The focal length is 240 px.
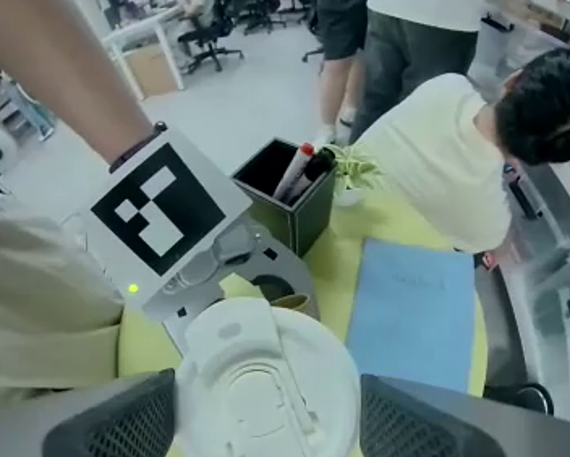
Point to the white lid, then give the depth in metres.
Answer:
(266,410), 0.081 metres

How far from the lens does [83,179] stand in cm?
162.9

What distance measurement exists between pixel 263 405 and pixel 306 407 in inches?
0.71

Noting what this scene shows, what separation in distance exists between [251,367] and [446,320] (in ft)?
0.905

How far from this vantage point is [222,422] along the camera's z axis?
81 millimetres

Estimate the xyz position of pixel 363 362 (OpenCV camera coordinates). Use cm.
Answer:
(9.3, 15.1, 25.2)

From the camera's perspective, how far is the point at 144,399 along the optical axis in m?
0.062

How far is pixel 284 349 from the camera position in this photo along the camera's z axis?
3.78 inches

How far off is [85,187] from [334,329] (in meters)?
2.102

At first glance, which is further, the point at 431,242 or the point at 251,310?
the point at 431,242

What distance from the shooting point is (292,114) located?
5.883ft

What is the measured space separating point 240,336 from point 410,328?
0.825ft

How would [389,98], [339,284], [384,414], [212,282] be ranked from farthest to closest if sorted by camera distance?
[389,98]
[339,284]
[212,282]
[384,414]

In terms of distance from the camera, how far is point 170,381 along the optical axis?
0.095m

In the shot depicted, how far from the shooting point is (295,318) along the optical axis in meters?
0.105

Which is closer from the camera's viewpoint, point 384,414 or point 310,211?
point 384,414

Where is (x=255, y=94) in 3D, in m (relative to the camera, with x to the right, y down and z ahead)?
(-0.246, -1.171, 2.035)

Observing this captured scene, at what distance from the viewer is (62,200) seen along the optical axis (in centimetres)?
151.4
